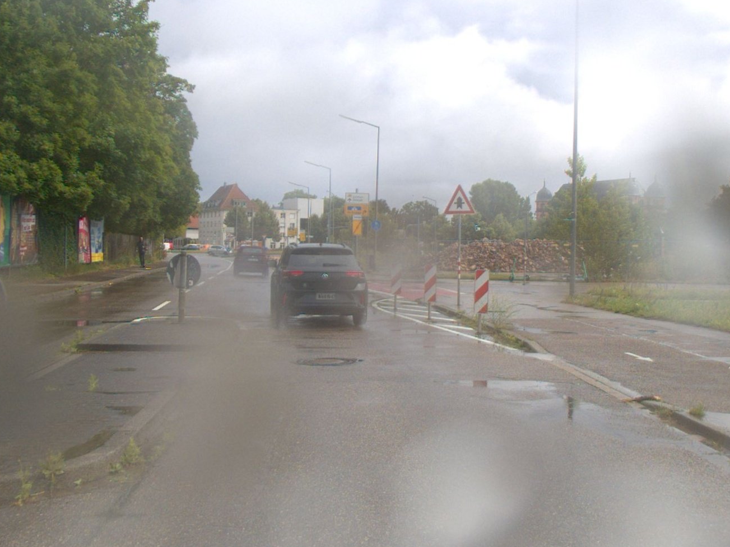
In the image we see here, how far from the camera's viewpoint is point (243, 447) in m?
6.96

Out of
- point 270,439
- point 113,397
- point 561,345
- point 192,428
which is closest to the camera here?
point 113,397

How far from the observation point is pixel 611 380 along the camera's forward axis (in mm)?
10250

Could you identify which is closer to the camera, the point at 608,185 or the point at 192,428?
the point at 192,428

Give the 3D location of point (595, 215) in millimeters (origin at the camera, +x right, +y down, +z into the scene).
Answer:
(12417, -2981, 48189)

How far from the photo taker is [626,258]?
46781 millimetres

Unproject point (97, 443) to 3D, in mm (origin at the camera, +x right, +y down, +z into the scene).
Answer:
(-1802, 1090, 6198)

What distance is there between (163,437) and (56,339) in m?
1.18

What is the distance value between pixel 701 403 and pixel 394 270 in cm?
1457

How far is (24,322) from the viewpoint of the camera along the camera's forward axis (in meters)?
6.17

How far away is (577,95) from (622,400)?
17224mm

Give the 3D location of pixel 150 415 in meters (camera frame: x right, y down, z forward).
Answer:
(-1.61, 1.01, 6.87)

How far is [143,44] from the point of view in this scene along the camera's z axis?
3935 cm

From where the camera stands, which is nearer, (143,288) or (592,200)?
(143,288)

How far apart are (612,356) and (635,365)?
105 centimetres

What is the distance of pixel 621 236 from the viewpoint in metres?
46.8

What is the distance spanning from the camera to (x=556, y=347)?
13465mm

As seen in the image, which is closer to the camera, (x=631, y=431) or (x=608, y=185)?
(x=631, y=431)

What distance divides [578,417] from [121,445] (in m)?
3.99

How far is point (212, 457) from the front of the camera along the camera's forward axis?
6653mm

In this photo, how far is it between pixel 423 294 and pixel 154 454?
13.1 metres

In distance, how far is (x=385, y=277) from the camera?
22582 millimetres

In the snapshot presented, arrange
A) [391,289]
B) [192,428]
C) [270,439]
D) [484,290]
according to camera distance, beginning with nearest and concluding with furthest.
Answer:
1. [270,439]
2. [192,428]
3. [484,290]
4. [391,289]
